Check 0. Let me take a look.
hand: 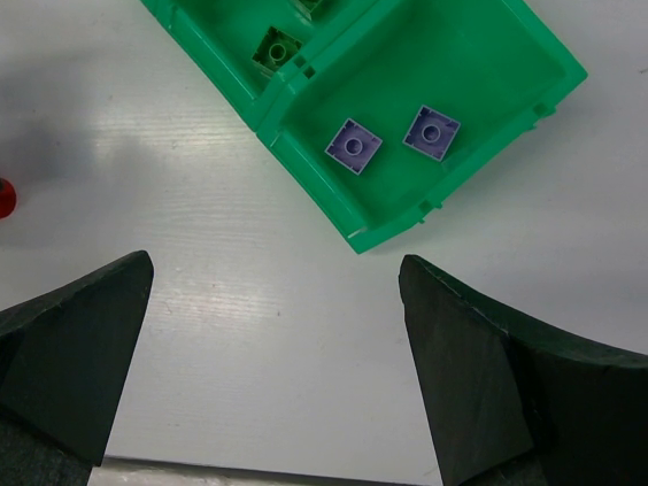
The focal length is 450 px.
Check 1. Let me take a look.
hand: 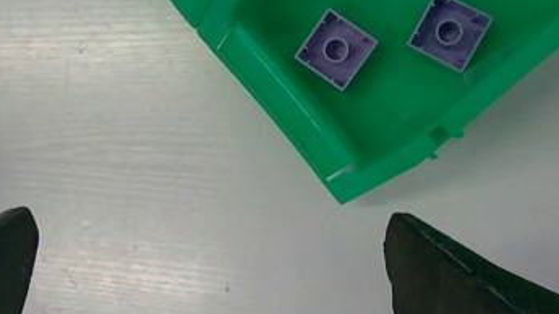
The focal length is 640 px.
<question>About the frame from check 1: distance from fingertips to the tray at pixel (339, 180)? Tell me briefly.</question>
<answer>About 179 millimeters from the tray at pixel (339, 180).</answer>
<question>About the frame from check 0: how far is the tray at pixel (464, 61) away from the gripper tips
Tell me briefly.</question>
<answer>The gap is 265 millimeters.</answer>
